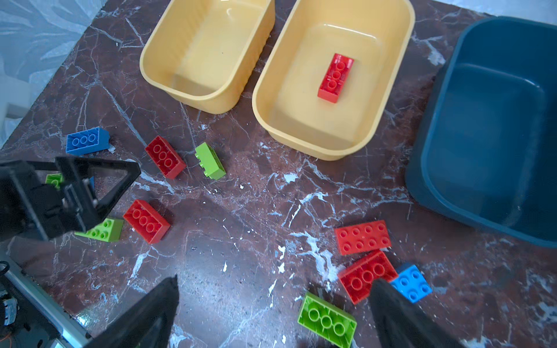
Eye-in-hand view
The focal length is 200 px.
<question>For the TCP to reach the green brick at pixel (x=322, y=318), what translation is needed in the TCP frame? I need it in inches.</question>
<answer>2.5 to the right / 6.6 down / 3.1 forward</answer>
<question>Looking at the image, does the blue brick at pixel (x=86, y=141) sit to the right of the end effector?</question>
<answer>Nope</answer>
<question>Work out how far left or right the red lego at pixel (x=146, y=220) is from the claw. I need it in inches.</question>
<answer>7.5 to the left</answer>
<question>Along the line the hand is pointing, how far ahead of the fingertips does the red lego at pixel (x=146, y=220) lie? I need it in inches. Leave out the unit.</question>
<answer>7.2</answer>
